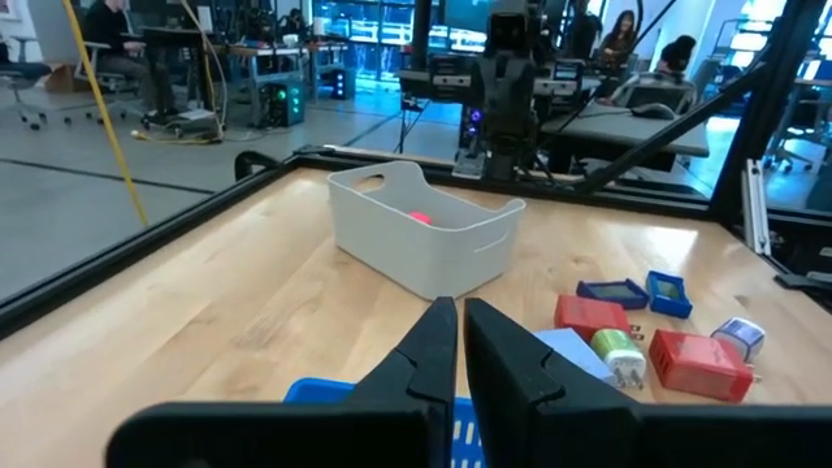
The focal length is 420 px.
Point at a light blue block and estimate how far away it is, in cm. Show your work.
Pixel: (562, 338)
Edge pixels: (549, 330), (612, 374)
Span in pixels = sqrt((612 - 549)^2 + (374 - 330)^2) = 77 px
Actual span: about 5.6 cm
Depth = focal length * actual span / span in pixels = 420 * 5.6 / 77 = 30.5 cm
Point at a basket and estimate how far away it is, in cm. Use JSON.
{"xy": [443, 258], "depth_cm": 39.0}
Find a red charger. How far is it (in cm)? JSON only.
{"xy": [700, 365], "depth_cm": 32.2}
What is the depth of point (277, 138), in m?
4.500
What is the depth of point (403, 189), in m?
0.579
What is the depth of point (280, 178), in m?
0.722
